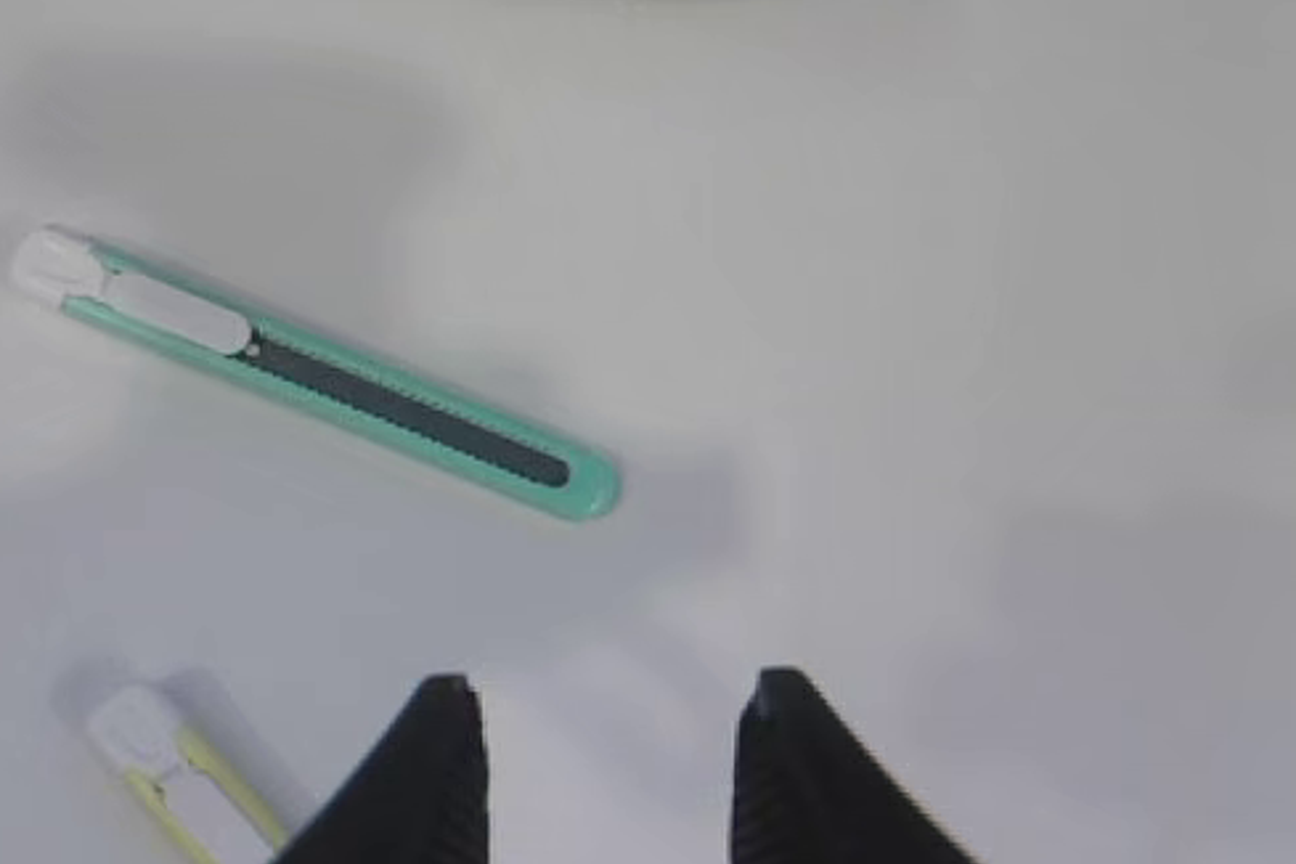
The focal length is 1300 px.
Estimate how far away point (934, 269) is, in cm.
30.3
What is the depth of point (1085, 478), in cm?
29.5
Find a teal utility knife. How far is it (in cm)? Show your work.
Location: (102, 287)
Endpoints: (17, 249), (615, 501)
Span in the image = √((615 − 17)² + (501 − 249)²) = 649 px
Actual span ≈ 13.0 cm
Distance = focal length × actual span ÷ span in the image = 1300 × 13.0 ÷ 649 = 26.0 cm
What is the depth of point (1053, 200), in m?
0.312
